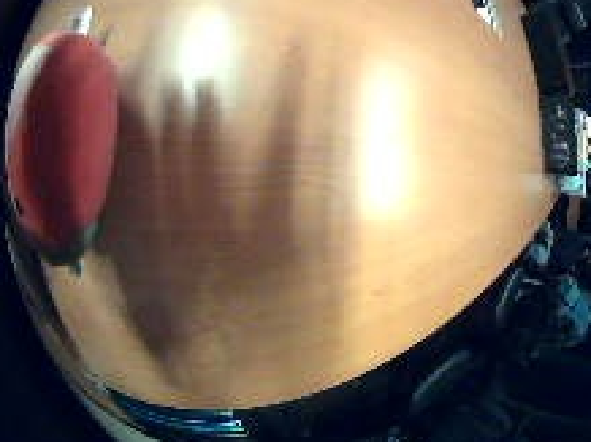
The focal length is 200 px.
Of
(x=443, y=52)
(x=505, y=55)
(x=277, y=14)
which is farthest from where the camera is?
(x=505, y=55)

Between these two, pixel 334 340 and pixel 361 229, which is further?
pixel 334 340

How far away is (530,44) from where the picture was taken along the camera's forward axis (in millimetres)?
211

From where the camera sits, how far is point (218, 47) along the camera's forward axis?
0.391ft

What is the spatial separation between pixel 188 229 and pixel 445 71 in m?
0.34

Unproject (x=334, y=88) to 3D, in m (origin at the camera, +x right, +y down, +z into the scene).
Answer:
(0.027, -0.111, 0.146)

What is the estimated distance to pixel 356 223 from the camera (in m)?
0.18

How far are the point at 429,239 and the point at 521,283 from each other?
1880mm

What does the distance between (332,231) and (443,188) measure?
6.25 inches

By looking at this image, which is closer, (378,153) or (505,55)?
(378,153)

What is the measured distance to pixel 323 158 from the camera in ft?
0.52

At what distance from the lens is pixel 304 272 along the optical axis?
0.18m

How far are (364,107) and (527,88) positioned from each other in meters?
0.71

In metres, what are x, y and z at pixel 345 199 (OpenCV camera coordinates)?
(0.043, -0.018, 0.173)

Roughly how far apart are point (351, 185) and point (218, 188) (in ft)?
0.35

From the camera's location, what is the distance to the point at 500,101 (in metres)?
0.21

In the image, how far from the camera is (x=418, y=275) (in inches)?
8.75

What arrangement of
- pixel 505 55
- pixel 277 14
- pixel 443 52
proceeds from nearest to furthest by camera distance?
pixel 277 14, pixel 443 52, pixel 505 55

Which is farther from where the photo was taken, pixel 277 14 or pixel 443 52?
pixel 443 52

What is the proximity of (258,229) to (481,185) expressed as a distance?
0.33 metres

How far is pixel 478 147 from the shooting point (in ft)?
0.69

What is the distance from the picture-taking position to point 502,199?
265mm

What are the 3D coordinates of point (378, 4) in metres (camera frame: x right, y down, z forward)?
(0.069, -0.234, 0.126)
